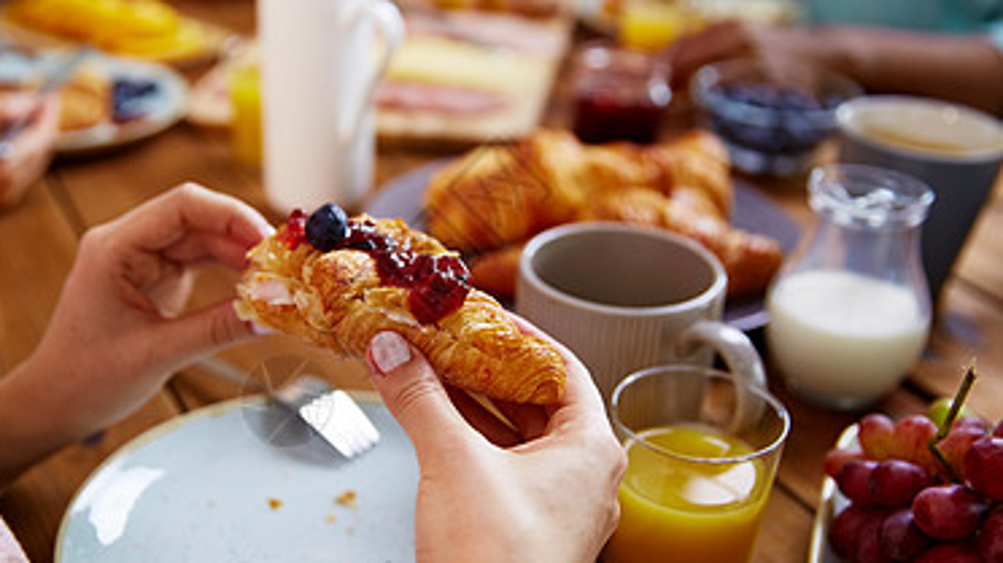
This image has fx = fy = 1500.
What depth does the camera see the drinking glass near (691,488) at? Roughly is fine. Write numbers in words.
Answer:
Six hundred twenty-six millimetres
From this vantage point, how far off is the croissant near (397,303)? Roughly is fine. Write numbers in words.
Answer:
Six hundred ten millimetres
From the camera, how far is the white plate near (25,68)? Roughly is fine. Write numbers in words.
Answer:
One thousand eighty-nine millimetres
